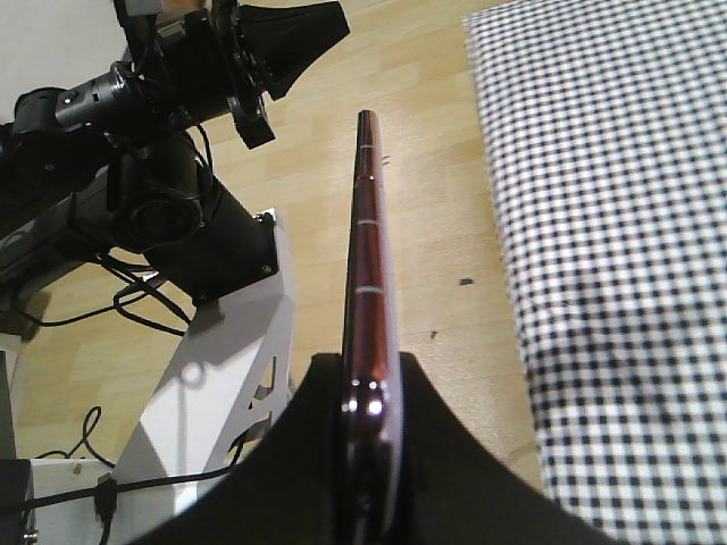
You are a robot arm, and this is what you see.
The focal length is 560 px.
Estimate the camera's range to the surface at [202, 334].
around 54.3 centimeters
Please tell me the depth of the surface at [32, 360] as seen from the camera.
around 175.7 centimeters
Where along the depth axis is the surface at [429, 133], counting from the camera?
around 168.2 centimeters
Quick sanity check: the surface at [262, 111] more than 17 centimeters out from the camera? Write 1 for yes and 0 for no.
1
